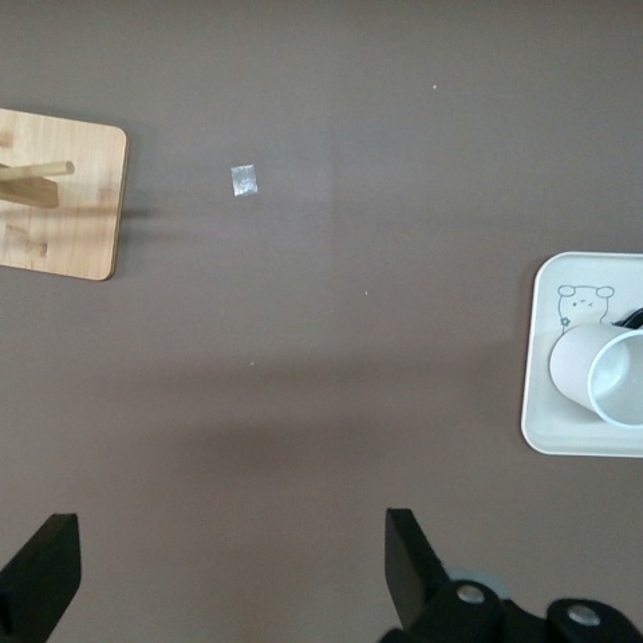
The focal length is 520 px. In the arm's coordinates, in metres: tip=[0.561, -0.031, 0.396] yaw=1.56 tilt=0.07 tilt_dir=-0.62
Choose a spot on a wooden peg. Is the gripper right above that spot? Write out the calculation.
Wooden peg: at (63, 168)
Where the gripper would land: (273, 331)
Error right in the image ~ -0.157 m
Error up in the image ~ 0.152 m
Image right, in the arm's axes = (cos(yaw), sin(yaw)) = (cos(1.56), sin(1.56)) = (0.011, 1.000)
Image up, in the arm's axes = (-sin(yaw), cos(yaw)) = (-1.000, 0.011)
Move = error right * image right + error up * image up = -0.157 * (0.011, 1.000) + 0.152 * (-1.000, 0.011) = (-0.154, -0.155) m
New position = tip + move = (0.561, -0.031) + (-0.154, -0.155) = (0.407, -0.186) m
Distance to move = sqrt((-0.154)**2 + (-0.155)**2) = 0.218 m
Lined up (within 0.02 m)? 0.218 >= 0.02, so no
